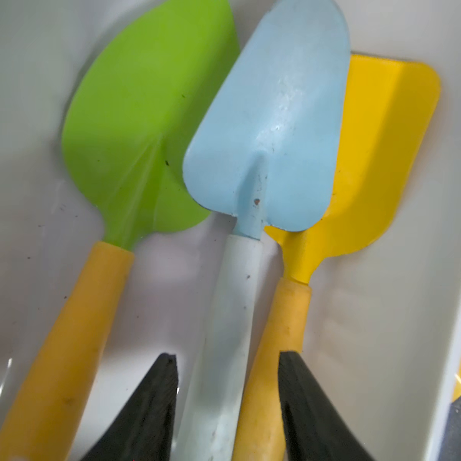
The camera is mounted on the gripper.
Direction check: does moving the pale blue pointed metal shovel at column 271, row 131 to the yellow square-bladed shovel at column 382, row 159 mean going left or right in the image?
right
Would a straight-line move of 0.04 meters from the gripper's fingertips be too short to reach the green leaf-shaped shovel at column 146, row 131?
Yep.
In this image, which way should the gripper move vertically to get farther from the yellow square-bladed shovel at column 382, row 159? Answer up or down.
down
